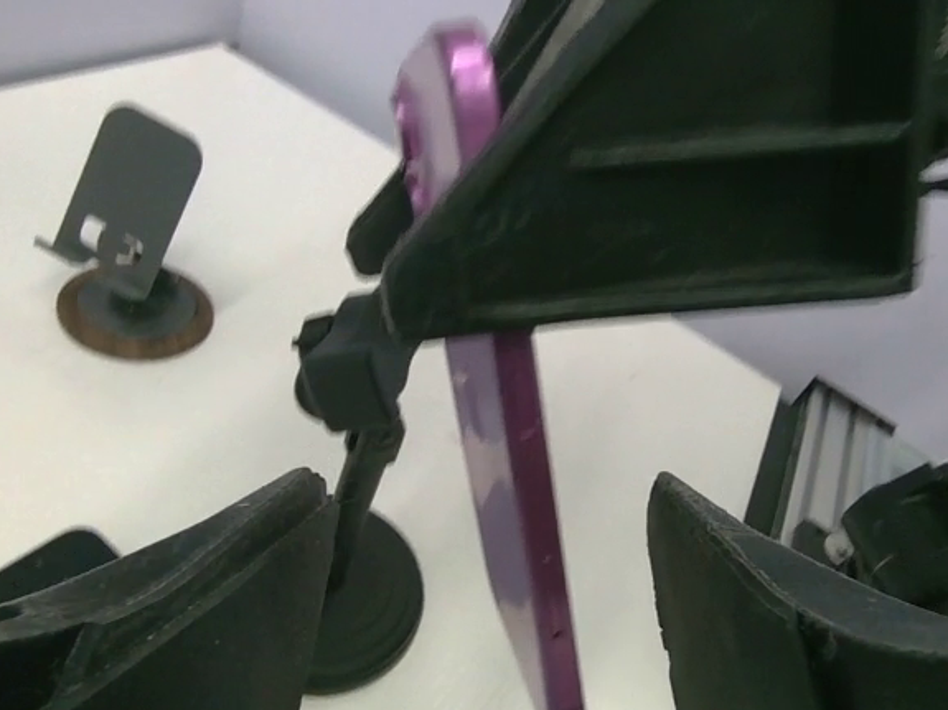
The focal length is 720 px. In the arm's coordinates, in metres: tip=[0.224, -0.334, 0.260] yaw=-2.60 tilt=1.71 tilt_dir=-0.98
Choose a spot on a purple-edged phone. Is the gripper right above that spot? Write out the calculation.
Purple-edged phone: at (449, 111)
Going straight down, the gripper lands at: (486, 482)
Offset right in the picture: about -0.029 m
Offset up in the picture: about 0.013 m
Picture right, in the arm's axes = (cos(yaw), sin(yaw)) = (cos(-2.60), sin(-2.60)) = (-0.857, -0.516)
Picture up, in the arm's axes = (-sin(yaw), cos(yaw)) = (0.516, -0.857)
Move = offset right * picture right + offset up * picture up = -0.029 * (-0.857, -0.516) + 0.013 * (0.516, -0.857) = (0.032, 0.004) m
Goal = tip + move = (0.224, -0.334) + (0.032, 0.004) = (0.256, -0.330) m
Length of the move = sqrt(0.032^2 + 0.004^2) = 0.032 m
Lined up (within 0.02 m)? 0.032 >= 0.02, so no
